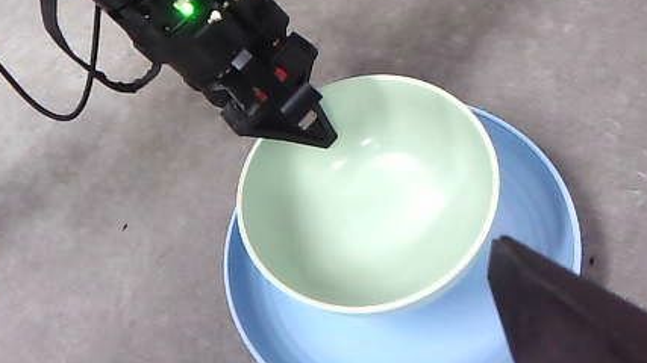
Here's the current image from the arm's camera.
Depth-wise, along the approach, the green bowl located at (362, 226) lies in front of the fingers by 234 mm.
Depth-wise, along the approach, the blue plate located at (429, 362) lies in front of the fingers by 179 mm.
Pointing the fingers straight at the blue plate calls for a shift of 100 mm right and 187 mm down.
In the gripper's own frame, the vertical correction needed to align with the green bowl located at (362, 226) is 139 mm down.
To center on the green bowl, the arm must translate right.
